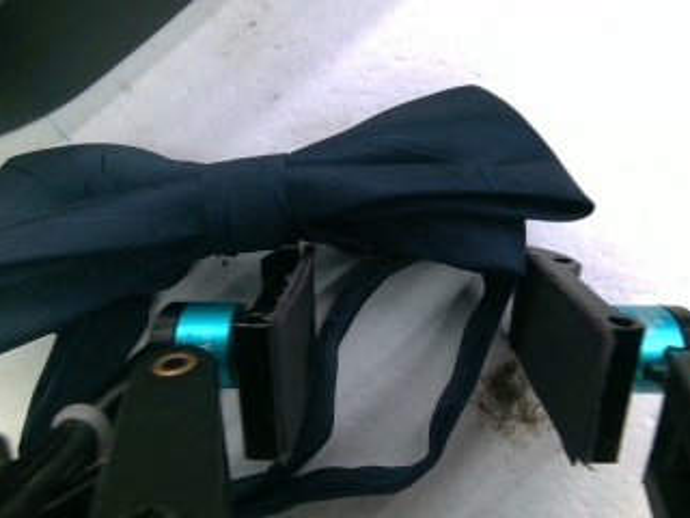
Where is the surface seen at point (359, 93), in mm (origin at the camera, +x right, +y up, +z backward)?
(4, 42, -118)

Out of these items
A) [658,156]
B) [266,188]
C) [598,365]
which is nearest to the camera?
[598,365]

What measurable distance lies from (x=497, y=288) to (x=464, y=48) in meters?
0.063

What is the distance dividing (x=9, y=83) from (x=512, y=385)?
0.434 feet

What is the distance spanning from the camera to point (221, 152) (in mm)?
118

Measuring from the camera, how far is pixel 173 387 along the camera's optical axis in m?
0.061

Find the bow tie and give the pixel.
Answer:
(257, 195)

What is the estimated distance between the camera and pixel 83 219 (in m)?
0.089

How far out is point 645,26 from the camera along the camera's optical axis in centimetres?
11.6

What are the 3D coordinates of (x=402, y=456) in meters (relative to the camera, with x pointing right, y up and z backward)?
(0.013, -0.044, -0.105)

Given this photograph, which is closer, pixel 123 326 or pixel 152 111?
pixel 123 326

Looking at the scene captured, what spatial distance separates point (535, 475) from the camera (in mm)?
102

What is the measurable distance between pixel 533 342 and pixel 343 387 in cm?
4.4

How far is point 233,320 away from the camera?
7.4cm

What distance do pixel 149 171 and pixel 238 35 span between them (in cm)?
4.9

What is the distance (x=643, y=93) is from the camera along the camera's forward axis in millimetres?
113

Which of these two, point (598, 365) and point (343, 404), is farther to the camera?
point (343, 404)

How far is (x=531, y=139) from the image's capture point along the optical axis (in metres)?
0.091
